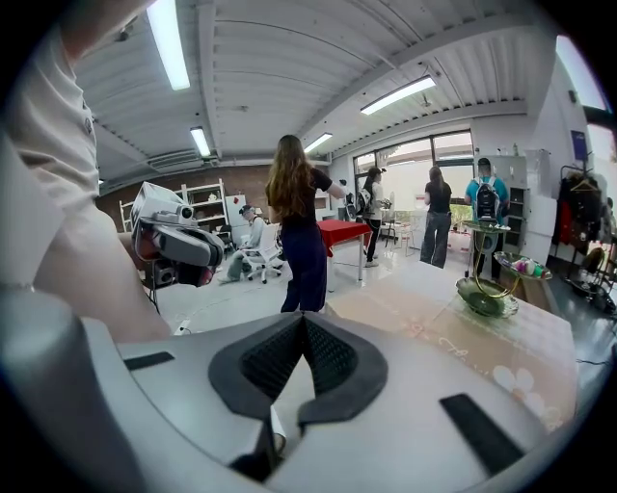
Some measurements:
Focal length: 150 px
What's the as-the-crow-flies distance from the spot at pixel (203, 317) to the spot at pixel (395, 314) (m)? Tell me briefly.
1.90 m

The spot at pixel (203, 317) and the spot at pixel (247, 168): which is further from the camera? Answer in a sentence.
It would be the spot at pixel (247, 168).

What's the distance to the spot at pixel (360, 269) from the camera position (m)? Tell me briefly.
Approximately 1.96 m.

